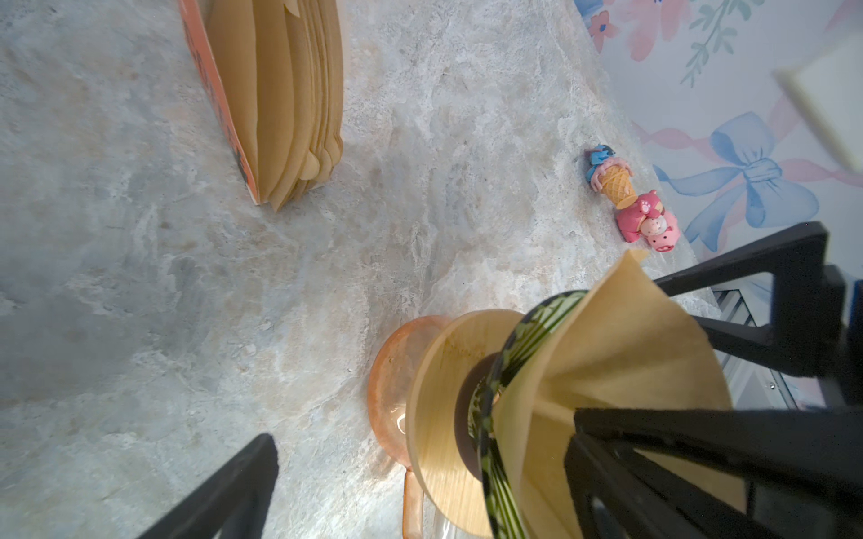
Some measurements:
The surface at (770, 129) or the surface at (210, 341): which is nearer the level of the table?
the surface at (210, 341)
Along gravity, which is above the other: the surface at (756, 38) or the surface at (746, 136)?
the surface at (756, 38)
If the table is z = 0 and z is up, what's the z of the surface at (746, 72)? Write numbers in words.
ninety-three millimetres
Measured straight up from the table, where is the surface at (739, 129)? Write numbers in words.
sixty-nine millimetres
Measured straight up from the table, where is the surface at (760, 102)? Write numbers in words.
ninety-three millimetres
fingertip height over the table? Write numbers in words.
one hundred thirty-nine millimetres
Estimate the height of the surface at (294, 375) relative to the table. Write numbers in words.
zero millimetres
